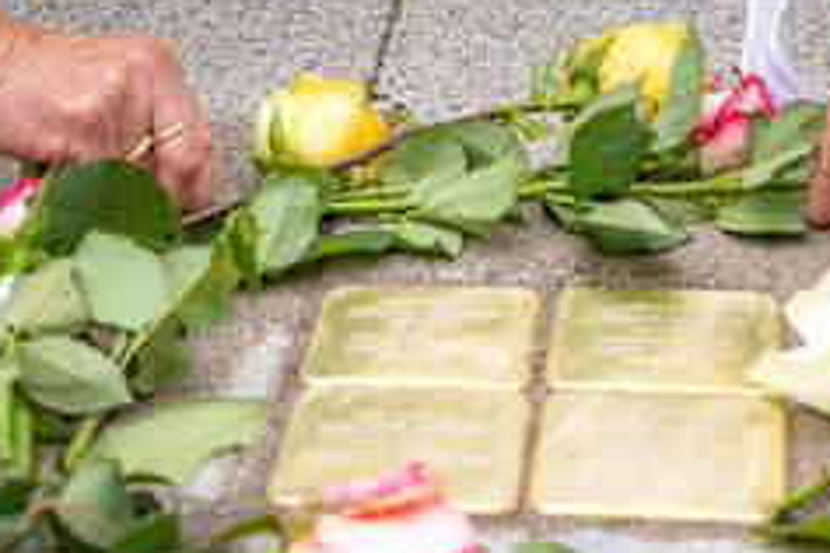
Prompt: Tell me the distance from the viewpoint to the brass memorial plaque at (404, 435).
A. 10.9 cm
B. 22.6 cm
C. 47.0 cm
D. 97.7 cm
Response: D

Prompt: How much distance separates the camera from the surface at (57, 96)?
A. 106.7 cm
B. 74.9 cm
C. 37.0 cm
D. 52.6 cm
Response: A

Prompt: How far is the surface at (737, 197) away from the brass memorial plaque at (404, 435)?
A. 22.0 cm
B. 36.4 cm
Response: A

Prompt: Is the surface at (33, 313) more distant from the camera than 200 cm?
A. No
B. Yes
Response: A

